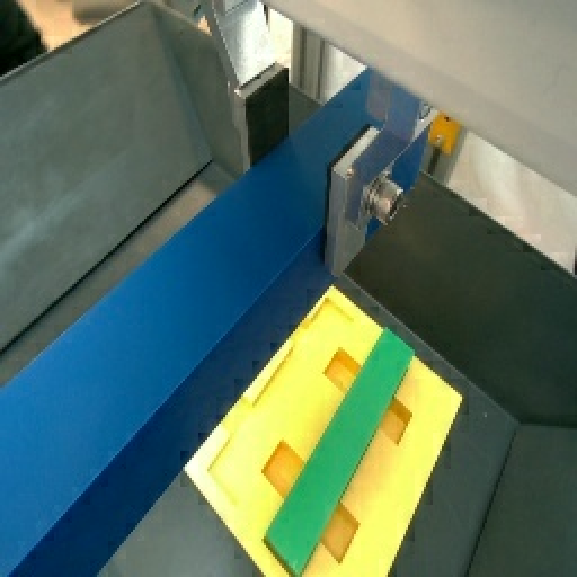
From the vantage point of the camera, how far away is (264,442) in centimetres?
35.9

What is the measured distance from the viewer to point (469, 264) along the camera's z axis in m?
0.385

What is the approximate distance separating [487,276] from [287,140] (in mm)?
311

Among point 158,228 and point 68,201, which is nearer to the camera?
point 68,201

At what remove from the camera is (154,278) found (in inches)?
4.89

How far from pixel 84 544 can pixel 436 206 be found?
38.4cm

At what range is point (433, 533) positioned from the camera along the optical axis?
369 millimetres

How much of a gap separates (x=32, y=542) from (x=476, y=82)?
123 mm

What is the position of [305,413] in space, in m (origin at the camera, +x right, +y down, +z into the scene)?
(0.025, 0.099, 0.370)

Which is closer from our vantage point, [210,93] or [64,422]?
[64,422]

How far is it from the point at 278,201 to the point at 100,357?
78 millimetres

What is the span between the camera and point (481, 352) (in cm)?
41.9

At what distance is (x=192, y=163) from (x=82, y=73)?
17.9 cm

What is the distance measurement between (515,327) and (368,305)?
174 mm

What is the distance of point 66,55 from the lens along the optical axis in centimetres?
48.8

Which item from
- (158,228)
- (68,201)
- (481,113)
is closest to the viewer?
(481,113)

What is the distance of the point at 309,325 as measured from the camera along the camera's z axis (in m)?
0.423

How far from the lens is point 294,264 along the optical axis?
13.1cm

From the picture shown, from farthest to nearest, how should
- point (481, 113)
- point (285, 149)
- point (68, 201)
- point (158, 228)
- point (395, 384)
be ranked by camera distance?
point (158, 228) → point (68, 201) → point (395, 384) → point (285, 149) → point (481, 113)

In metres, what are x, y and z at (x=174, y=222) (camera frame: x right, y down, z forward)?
(-0.168, -0.078, 0.549)

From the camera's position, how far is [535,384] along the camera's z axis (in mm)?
388

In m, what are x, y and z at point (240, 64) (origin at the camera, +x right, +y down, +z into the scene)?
(-0.016, -0.065, 0.136)
